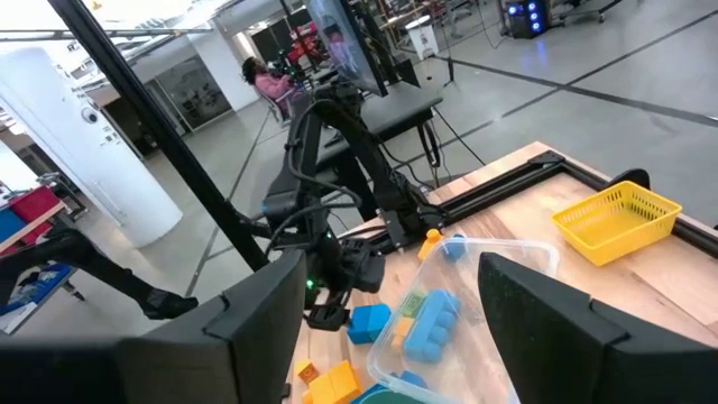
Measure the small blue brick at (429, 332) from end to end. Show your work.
Real size ≈ 12.5 cm
Endpoints: (418, 360), (447, 292)
Size in the image = √((447 − 418)² + (360 − 292)²) = 74 px
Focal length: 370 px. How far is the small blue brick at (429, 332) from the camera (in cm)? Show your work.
Distance = focal length × real size / size in the image = 370 × 12.5 / 74 = 62.5 cm
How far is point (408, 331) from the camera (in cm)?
56.6
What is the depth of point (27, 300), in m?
3.420
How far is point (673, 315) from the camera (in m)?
0.489
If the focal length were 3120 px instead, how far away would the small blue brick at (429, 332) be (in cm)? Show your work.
Distance = focal length × real size / size in the image = 3120 × 12.5 / 74 = 527.0 cm
